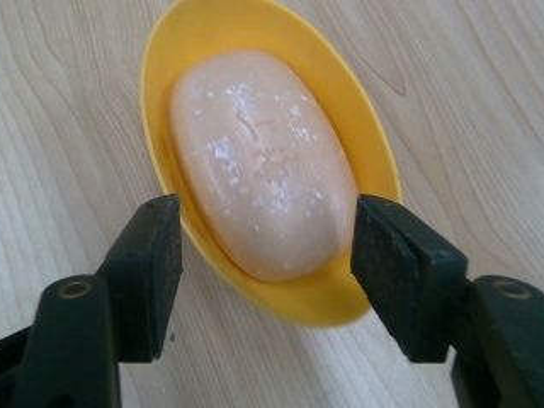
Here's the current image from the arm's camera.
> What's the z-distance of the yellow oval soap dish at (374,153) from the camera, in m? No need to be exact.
0.13 m.
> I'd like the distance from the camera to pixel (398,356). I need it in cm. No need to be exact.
16 cm.
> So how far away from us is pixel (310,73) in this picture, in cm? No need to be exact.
14 cm.
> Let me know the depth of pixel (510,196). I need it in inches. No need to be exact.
7 in.
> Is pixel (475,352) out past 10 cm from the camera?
No.
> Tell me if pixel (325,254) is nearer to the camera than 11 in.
Yes.
